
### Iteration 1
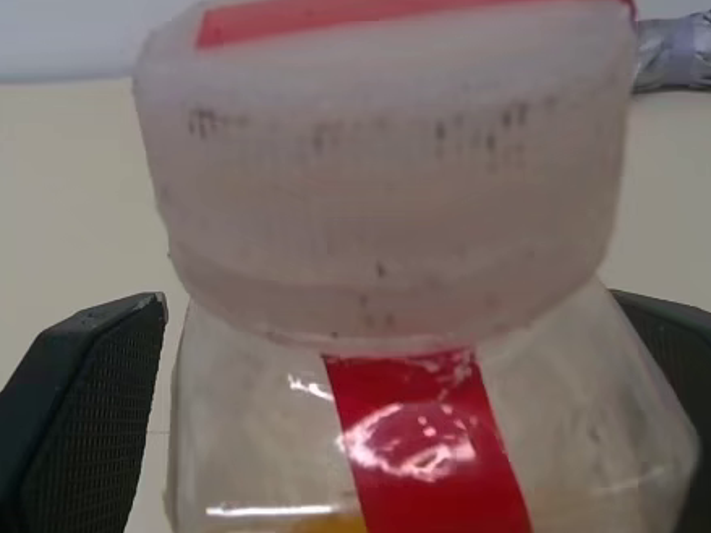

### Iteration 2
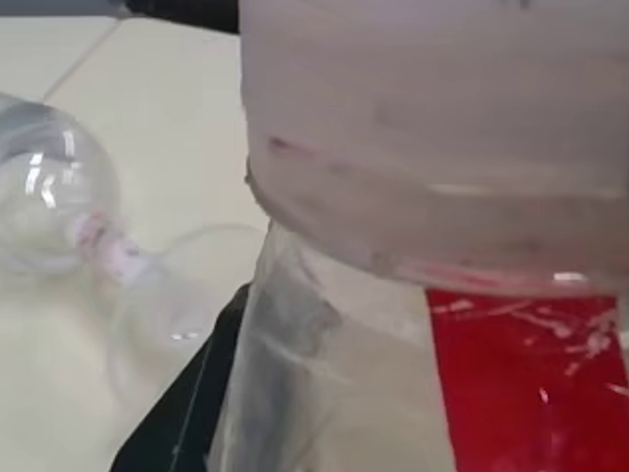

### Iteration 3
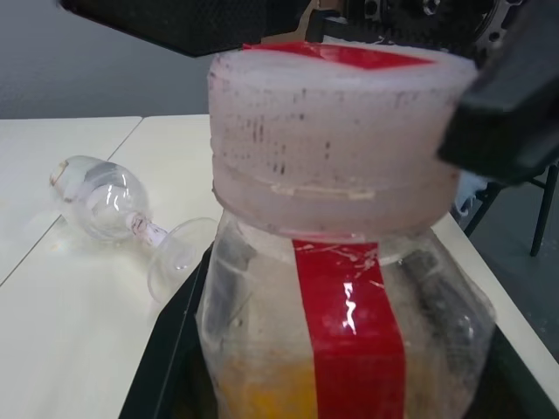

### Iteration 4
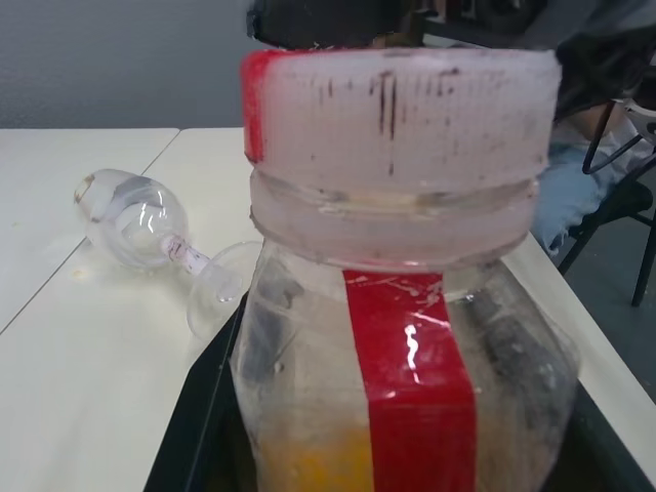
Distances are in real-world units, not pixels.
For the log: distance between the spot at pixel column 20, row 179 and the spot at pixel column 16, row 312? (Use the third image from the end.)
About 0.055 m apart.
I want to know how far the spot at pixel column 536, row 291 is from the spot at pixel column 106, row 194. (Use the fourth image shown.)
The distance is about 0.333 m.
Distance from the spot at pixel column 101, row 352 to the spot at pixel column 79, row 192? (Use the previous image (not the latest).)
Somewhere around 0.136 m.
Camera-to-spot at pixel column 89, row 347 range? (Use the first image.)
About 0.072 m from the camera.
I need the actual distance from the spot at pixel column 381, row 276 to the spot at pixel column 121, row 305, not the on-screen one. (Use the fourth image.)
My estimate is 0.282 m.
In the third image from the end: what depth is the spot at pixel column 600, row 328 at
I'd say 0.059 m.
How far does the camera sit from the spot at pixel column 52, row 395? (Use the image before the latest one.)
It's roughly 0.207 m from the lens.
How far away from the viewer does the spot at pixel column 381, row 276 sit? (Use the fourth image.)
About 0.061 m.
